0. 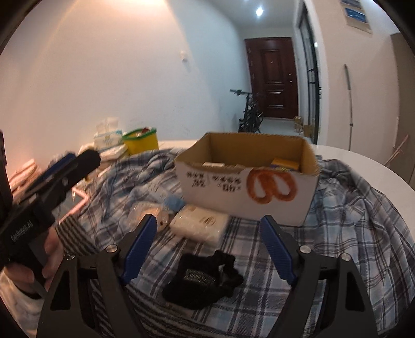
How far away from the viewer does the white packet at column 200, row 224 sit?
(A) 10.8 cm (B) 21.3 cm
(B) 21.3 cm
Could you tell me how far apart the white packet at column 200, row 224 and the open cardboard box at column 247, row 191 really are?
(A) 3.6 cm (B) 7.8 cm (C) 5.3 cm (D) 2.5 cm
(B) 7.8 cm
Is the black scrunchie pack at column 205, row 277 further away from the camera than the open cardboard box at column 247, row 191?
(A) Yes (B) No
(B) No
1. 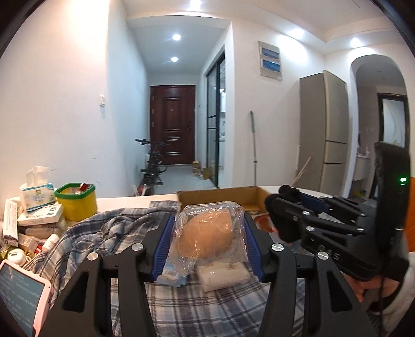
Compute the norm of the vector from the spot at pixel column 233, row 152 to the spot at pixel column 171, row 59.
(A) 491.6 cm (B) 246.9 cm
(B) 246.9 cm
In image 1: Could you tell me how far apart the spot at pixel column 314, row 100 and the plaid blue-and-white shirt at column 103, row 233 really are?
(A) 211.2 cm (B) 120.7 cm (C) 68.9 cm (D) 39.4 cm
(A) 211.2 cm
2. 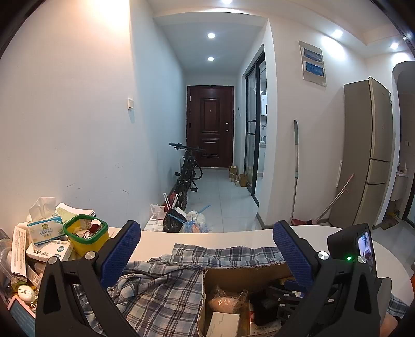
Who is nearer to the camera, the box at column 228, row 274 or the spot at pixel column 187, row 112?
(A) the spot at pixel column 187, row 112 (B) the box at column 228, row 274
(B) the box at column 228, row 274
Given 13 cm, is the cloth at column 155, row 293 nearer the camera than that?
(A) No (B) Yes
(A) No
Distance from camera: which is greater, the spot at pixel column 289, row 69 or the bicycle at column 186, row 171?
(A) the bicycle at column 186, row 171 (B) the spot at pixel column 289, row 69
(A) the bicycle at column 186, row 171
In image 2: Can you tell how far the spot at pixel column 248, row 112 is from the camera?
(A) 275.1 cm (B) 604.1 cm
(A) 275.1 cm
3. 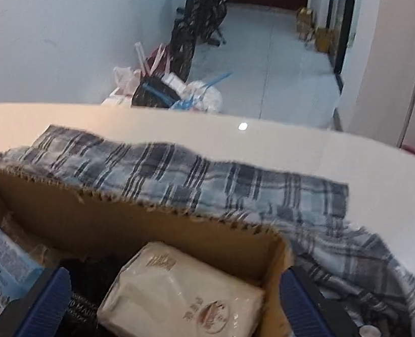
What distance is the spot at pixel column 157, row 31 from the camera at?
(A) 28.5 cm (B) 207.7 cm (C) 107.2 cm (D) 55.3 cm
(B) 207.7 cm
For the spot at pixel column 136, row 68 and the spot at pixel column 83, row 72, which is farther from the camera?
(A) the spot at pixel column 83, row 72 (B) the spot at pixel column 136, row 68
(B) the spot at pixel column 136, row 68
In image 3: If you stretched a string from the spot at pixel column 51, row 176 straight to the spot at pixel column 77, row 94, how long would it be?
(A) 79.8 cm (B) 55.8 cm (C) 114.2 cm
(C) 114.2 cm
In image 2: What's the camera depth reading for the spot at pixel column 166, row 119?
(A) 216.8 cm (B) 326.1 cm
(A) 216.8 cm
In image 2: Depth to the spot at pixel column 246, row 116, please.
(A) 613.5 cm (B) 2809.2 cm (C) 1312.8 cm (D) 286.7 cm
(D) 286.7 cm
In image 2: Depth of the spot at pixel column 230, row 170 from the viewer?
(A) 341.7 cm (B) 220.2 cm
(A) 341.7 cm
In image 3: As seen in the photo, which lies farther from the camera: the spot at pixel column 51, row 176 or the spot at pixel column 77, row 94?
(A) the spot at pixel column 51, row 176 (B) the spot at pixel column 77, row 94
(B) the spot at pixel column 77, row 94
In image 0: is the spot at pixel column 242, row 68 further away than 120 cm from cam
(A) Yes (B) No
(A) Yes
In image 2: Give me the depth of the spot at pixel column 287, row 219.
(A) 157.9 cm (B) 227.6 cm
(A) 157.9 cm
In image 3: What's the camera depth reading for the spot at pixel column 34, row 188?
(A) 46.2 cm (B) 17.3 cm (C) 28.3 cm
(B) 17.3 cm
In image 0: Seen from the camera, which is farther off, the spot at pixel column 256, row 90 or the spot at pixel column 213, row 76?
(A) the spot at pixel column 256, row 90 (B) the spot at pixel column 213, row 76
(A) the spot at pixel column 256, row 90
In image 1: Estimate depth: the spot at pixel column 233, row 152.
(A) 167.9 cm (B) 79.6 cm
(A) 167.9 cm
